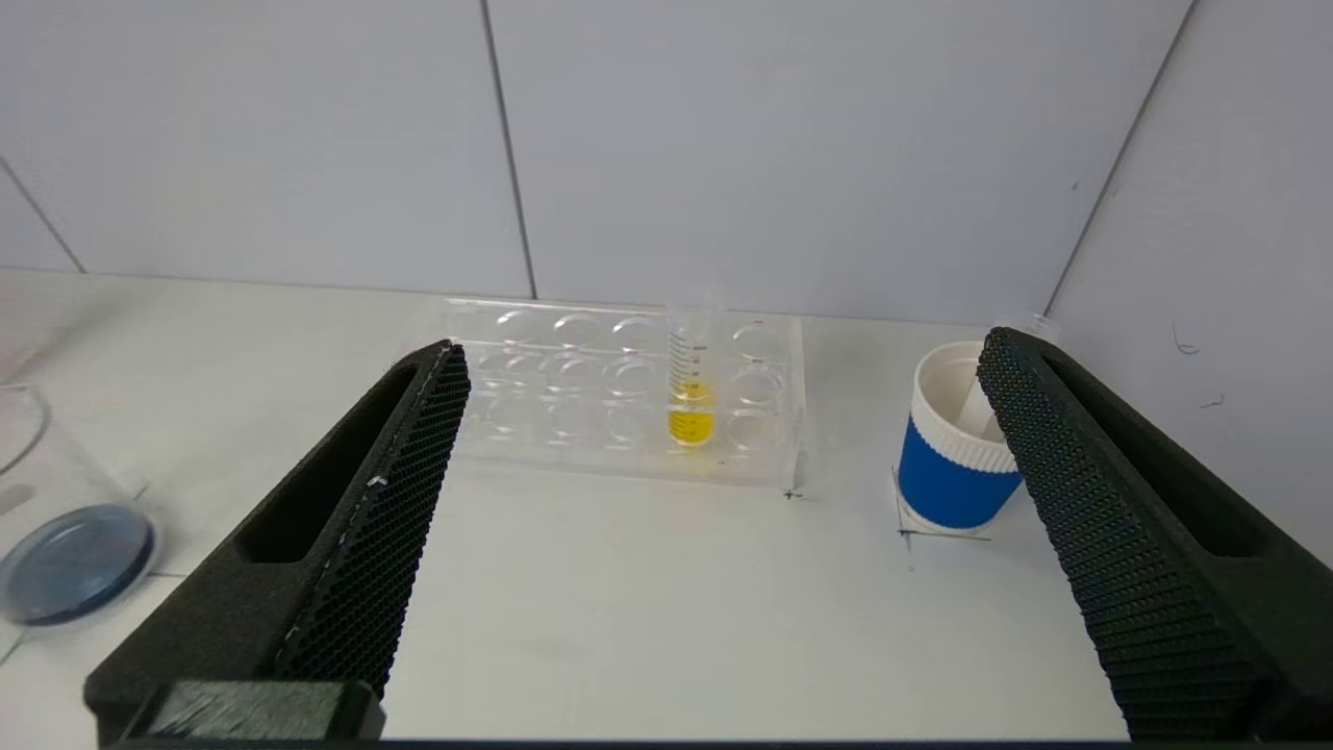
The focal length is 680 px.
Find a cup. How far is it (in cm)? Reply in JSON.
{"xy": [960, 477], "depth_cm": 34.3}
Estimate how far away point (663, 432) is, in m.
0.410
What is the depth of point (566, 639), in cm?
34.6
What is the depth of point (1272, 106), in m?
0.309
